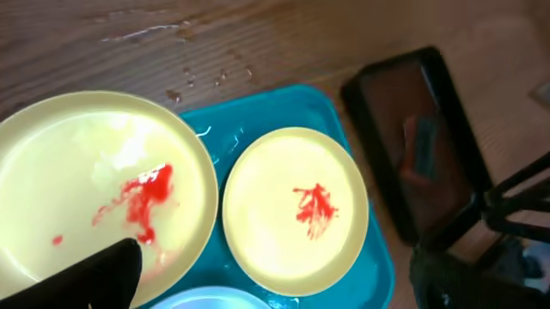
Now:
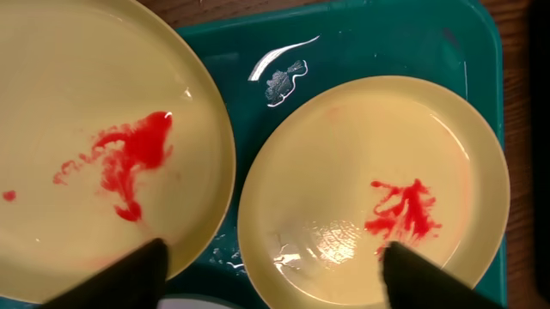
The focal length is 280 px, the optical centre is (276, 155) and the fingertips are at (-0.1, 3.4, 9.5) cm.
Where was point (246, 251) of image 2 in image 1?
[233, 250]
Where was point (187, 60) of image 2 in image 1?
[180, 131]
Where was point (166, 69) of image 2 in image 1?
[166, 137]
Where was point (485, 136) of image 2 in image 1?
[342, 152]
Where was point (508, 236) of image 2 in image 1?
[375, 209]
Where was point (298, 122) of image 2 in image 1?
[245, 159]
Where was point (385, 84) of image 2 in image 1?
[286, 132]
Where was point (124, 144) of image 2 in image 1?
[142, 188]
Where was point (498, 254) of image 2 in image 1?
[371, 221]
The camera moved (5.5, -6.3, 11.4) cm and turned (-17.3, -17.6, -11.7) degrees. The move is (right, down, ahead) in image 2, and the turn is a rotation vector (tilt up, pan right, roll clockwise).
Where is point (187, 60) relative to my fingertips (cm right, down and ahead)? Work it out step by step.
Match in image 1: (180, 131)
Lens distortion: small
With the camera's turn undone = (180, 131) rotated by (17.3, 17.6, 11.7) degrees = (281, 33)
Disparity in x = 281 - 187 = 94 px
Pixels from centre = 281 - 276 = 5 px
Depth = (focal length * move right - pixels from centre * move ahead) / disparity = (280 * 5.5 - 5 * 11.4) / 94 = (1540 - 57) / 94 = 1483 / 94 = 15.8 cm
Right of the camera = (x - centre x) * depth / focal length = (187 - 276) * 15.8 / 280 = -5.0 cm
Down from the camera = (y - centre y) * depth / focal length = (60 - 155) * 15.8 / 280 = -5.4 cm
From the fingertips = (right, down, depth) - fingertips = (-5.0, -5.4, 15.8) - (-0.1, 3.4, 9.5) = (-4.9, -8.8, 6.3) cm
Between the fingers? no
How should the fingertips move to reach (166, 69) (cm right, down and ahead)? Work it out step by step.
Match in image 1: (166, 137)
Lens distortion: small
With the camera's turn undone = (166, 137) rotated by (17.3, 17.6, 11.7) degrees = (267, 38)
Disparity in x = 267 - 166 = 101 px
Pixels from centre = 267 - 276 = -9 px
Depth = (focal length * move right - pixels from centre * move ahead) / disparity = (280 * 5.5 - (-9) * 11.4) / 101 = (1540 - (-102.6)) / 101 = 1642.6 / 101 = 16.3 cm
Right of the camera = (x - centre x) * depth / focal length = (166 - 276) * 16.3 / 280 = -6.4 cm
Down from the camera = (y - centre y) * depth / focal length = (69 - 155) * 16.3 / 280 = -5.0 cm
From the fingertips = (right, down, depth) - fingertips = (-6.4, -5.0, 16.3) - (-0.1, 3.4, 9.5) = (-6.3, -8.4, 6.8) cm
Between the fingers? no
